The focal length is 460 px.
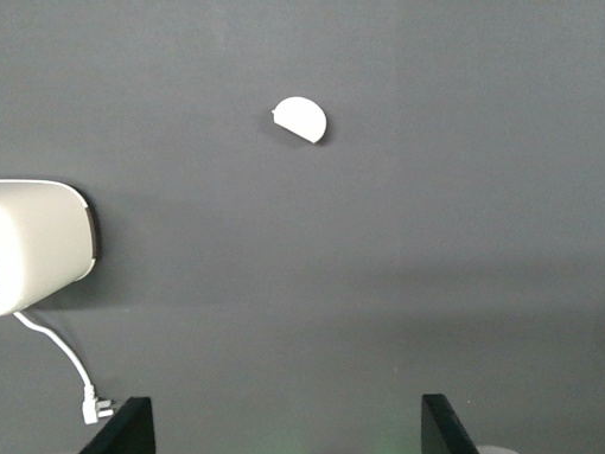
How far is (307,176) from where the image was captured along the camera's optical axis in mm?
593

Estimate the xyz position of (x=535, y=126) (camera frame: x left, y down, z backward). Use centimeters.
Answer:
(-28.6, -12.4, -55.9)

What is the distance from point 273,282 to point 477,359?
1.003 feet

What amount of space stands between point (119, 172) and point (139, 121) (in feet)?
0.236

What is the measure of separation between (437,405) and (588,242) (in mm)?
560

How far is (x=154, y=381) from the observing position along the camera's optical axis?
0.671 metres

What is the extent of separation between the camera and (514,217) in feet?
1.916

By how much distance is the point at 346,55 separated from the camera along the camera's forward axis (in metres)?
0.559

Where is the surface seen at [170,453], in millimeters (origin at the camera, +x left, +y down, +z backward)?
(205, 351, -697)

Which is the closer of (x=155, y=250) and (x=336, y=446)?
(x=155, y=250)

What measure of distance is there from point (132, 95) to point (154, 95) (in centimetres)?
2.9

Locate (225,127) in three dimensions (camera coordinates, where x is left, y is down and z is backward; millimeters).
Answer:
(96, -124, -588)

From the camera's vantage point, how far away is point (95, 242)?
0.622 m

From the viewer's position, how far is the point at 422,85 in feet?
1.837

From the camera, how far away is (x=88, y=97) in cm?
59.3

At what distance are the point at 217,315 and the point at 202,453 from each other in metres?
0.233

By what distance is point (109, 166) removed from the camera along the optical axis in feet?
1.998

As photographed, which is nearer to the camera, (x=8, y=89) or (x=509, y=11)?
(x=509, y=11)

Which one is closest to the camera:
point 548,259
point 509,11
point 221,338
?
point 509,11

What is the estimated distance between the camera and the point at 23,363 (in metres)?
0.680

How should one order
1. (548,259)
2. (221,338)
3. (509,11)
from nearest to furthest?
(509,11)
(548,259)
(221,338)

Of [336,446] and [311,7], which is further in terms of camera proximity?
[336,446]

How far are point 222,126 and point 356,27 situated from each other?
0.200 metres
